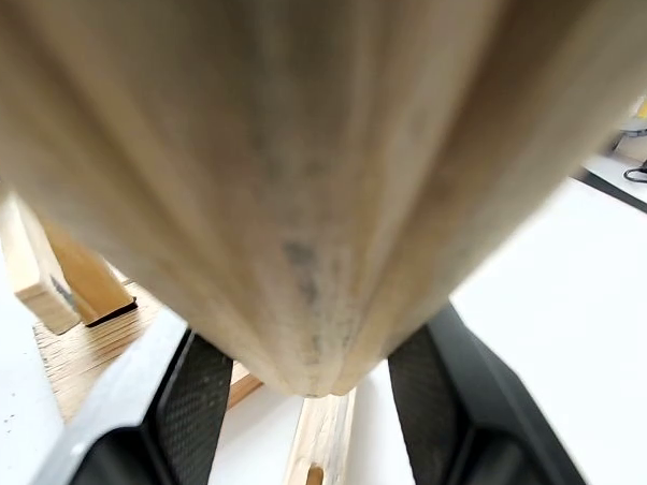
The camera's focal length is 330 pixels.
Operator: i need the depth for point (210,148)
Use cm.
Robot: The depth is 4 centimetres.
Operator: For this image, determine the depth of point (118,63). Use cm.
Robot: That's 3 centimetres.
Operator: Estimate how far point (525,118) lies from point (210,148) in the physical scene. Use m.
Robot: 0.04 metres
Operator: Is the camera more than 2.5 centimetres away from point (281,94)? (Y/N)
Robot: Y
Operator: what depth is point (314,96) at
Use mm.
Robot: It's roughly 37 millimetres from the lens.
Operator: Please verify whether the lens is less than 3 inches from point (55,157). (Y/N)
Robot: Y
